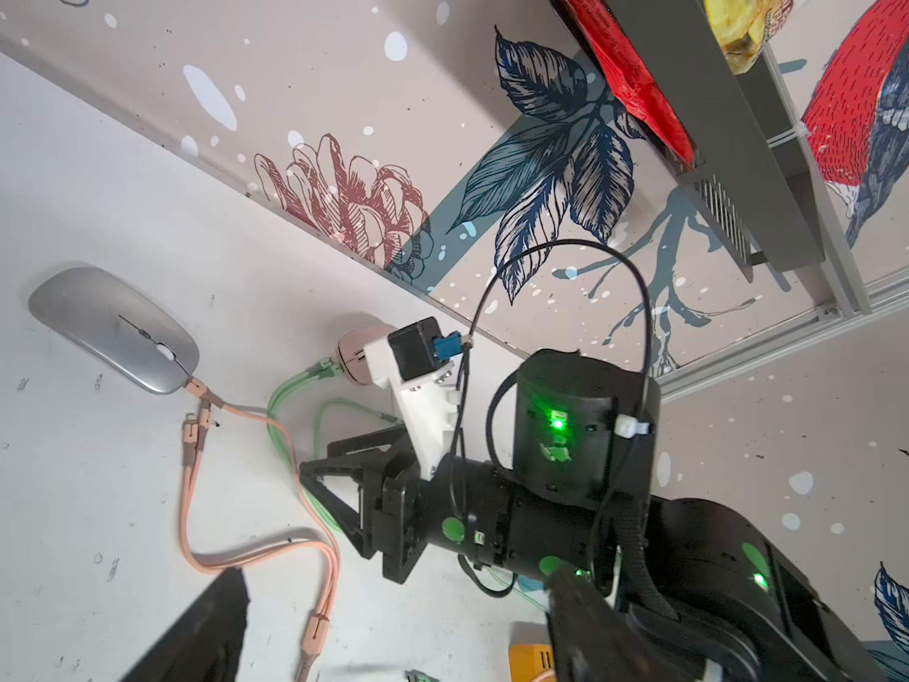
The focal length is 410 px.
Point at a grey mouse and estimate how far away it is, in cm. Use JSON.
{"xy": [94, 309], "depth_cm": 28.7}
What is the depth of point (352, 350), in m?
0.43
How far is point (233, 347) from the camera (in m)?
0.37
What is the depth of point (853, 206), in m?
0.55
